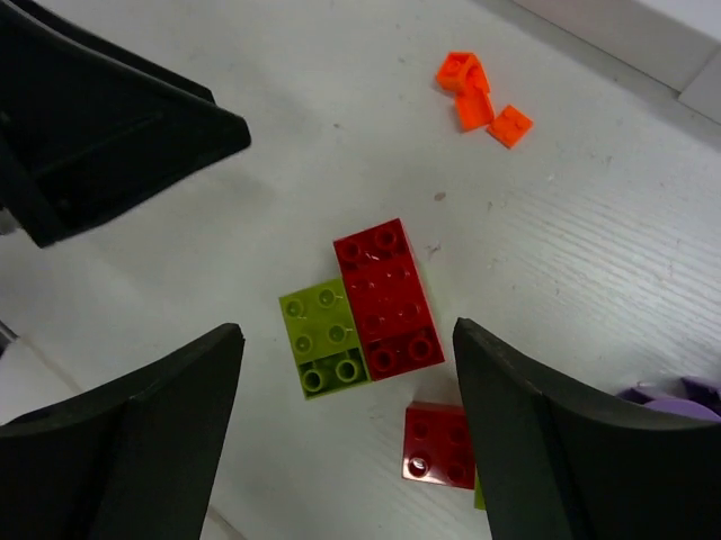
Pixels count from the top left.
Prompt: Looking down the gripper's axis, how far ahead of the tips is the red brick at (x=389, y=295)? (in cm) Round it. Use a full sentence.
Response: The forward offset of the red brick at (x=389, y=295) from the gripper's fingertips along the tool axis is 3 cm.

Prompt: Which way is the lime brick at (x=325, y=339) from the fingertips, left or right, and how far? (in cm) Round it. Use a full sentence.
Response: Taken left-right from the claw, the lime brick at (x=325, y=339) is located 1 cm to the left.

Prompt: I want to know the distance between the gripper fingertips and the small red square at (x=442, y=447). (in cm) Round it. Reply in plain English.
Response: Distance from the fingertips to the small red square at (x=442, y=447): 8 cm.

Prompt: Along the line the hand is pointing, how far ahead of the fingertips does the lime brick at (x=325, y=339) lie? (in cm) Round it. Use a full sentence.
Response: The approach depth from the fingertips to the lime brick at (x=325, y=339) is about 2 cm.

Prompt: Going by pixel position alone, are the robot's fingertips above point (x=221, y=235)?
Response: No.

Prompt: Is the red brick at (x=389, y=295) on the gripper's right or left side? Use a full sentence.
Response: To bring the tool in line with the red brick at (x=389, y=295), nudge it right.

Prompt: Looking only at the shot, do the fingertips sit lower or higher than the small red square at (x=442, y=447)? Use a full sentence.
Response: In the shot, the fingertips appear higher than the small red square at (x=442, y=447).

